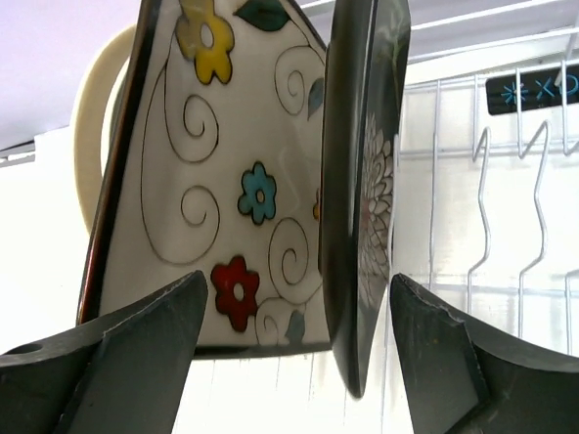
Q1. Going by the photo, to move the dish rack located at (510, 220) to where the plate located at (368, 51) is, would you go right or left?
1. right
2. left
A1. 2. left

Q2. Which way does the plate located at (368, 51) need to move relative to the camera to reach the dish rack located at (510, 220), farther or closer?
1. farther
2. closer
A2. 1. farther

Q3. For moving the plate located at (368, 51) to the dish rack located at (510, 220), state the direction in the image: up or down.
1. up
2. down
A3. 2. down

